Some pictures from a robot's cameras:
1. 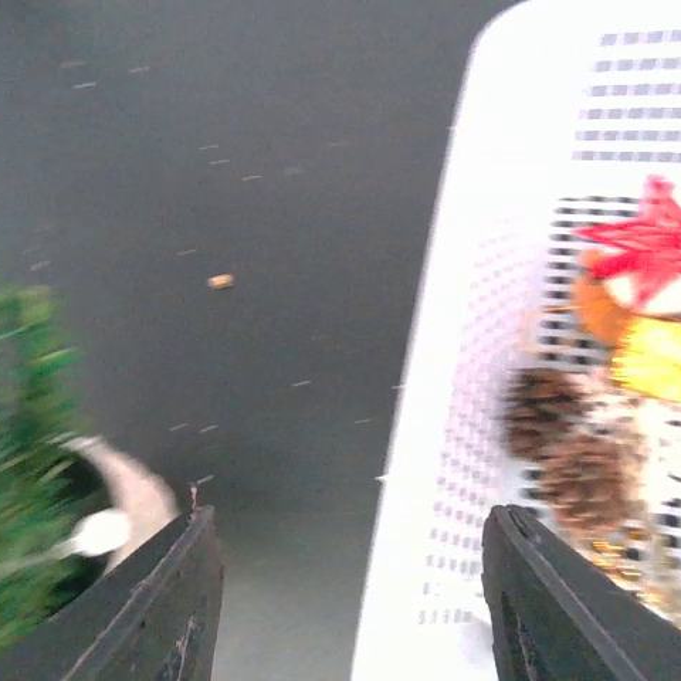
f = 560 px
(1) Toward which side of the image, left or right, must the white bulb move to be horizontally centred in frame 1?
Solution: Right
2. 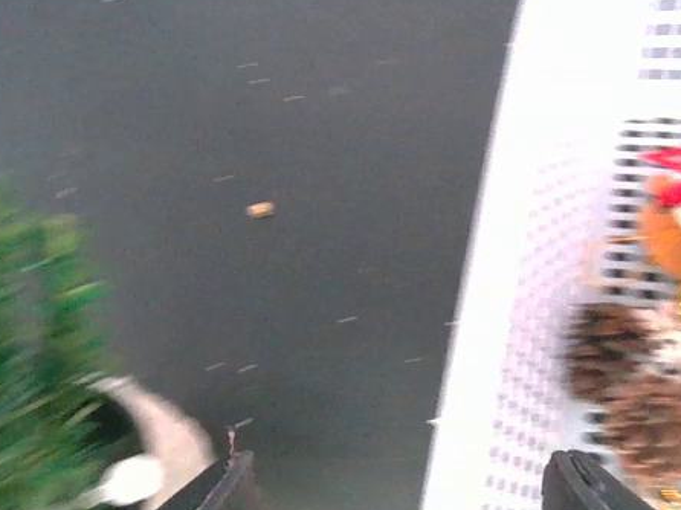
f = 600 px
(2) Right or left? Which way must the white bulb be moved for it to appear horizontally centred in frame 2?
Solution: Right
